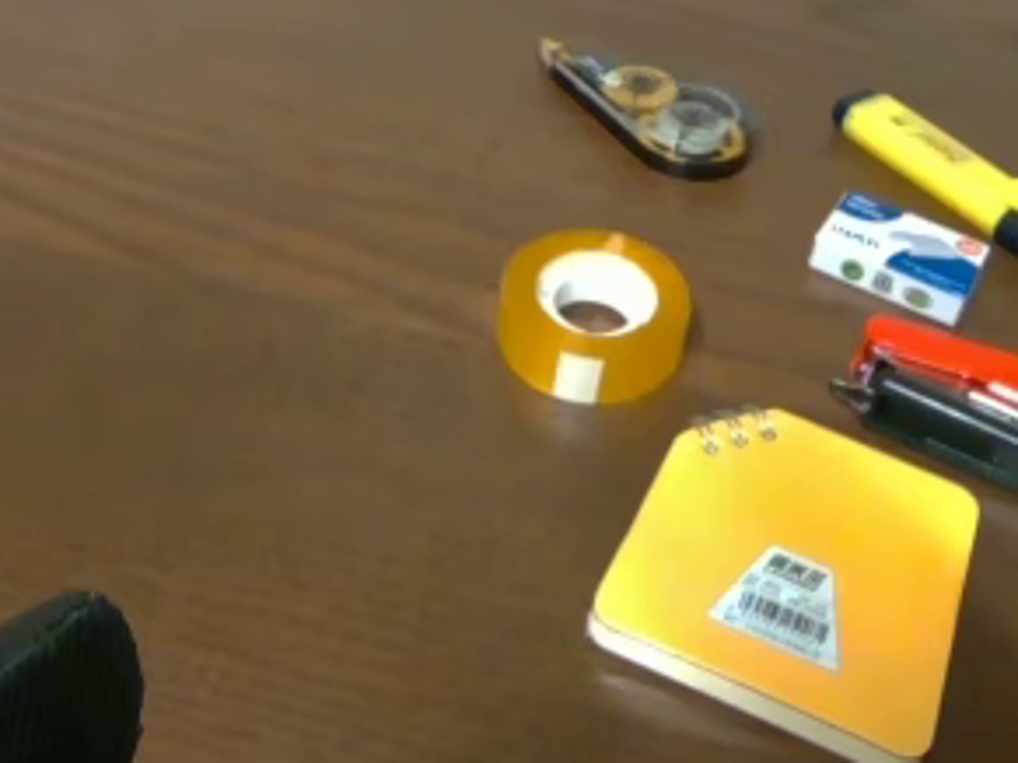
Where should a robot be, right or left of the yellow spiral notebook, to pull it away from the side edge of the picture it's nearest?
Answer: left
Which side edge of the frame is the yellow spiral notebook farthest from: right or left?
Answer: left
